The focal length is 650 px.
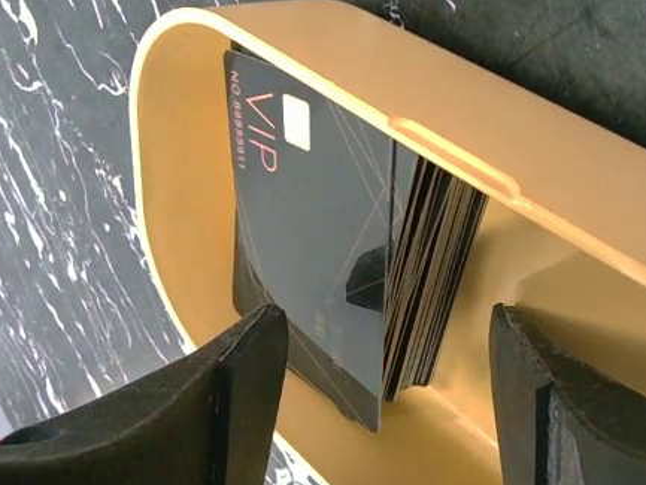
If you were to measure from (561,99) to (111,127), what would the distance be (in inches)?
8.46

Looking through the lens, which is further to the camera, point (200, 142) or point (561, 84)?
point (200, 142)

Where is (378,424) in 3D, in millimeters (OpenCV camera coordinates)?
(14, 46, 164)

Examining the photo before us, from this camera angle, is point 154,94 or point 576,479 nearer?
point 576,479

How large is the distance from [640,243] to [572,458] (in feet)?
0.100

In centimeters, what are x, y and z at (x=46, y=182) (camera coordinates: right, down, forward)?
(-14.8, -3.3, 37.7)

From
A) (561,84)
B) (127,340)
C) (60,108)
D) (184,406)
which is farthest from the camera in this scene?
(127,340)

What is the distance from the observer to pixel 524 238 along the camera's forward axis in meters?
0.137

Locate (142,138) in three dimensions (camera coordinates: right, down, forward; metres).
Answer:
(-0.044, -0.026, 0.169)

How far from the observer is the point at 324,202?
0.143m

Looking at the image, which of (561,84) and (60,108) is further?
(60,108)

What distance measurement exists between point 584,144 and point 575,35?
0.028 meters

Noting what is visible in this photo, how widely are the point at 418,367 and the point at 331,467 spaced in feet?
0.108

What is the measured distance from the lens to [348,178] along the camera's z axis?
13.4 centimetres

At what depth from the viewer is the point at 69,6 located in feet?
0.913

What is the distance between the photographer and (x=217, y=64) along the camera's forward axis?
6.23 inches

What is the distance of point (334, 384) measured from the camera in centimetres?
16.9

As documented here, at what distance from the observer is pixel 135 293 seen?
0.337 m

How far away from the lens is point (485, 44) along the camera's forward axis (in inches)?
5.21

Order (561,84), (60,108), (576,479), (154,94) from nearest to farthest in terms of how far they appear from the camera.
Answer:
1. (576,479)
2. (561,84)
3. (154,94)
4. (60,108)

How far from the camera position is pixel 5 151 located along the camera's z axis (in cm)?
41.4

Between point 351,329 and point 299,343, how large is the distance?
0.99 inches

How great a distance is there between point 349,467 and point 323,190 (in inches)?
2.78
